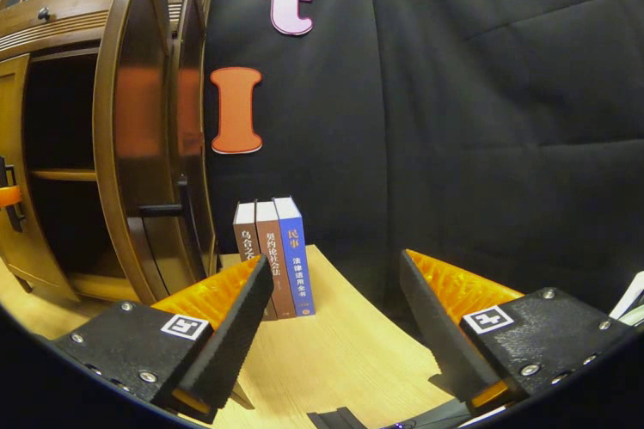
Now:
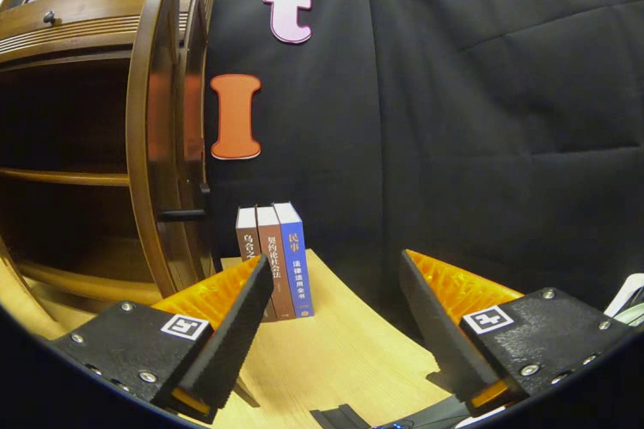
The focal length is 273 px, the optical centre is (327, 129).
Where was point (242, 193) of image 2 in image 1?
[242, 188]
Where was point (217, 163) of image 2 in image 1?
[217, 158]
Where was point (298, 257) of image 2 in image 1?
[299, 254]
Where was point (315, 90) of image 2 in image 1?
[317, 83]
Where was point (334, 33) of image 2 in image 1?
[336, 24]
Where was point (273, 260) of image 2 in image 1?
[273, 257]
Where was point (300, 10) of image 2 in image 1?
[301, 2]
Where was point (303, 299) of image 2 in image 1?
[304, 297]
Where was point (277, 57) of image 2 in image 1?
[278, 49]
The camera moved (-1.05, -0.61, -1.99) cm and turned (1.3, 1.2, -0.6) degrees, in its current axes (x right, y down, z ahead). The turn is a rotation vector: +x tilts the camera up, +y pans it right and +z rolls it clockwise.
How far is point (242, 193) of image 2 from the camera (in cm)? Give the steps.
In image 1: (242, 188)
Lens distortion: too large to triangulate
Depth ≈ 92.1 cm
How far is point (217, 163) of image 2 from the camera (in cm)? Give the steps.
In image 1: (217, 158)
Lens distortion: too large to triangulate
Depth ≈ 90.3 cm
